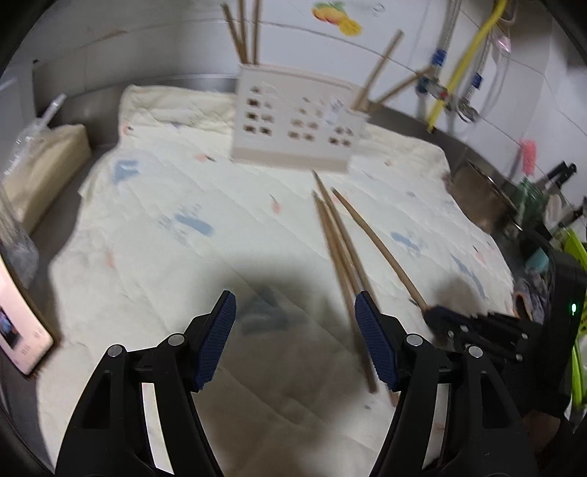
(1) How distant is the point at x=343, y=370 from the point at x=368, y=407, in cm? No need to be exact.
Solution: 4cm
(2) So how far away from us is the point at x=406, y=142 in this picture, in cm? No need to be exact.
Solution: 45cm
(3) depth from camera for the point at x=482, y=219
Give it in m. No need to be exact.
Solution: 0.35m
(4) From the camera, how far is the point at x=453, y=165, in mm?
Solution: 538mm
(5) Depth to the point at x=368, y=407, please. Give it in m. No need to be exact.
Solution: 0.13m
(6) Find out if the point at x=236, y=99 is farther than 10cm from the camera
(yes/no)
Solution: yes
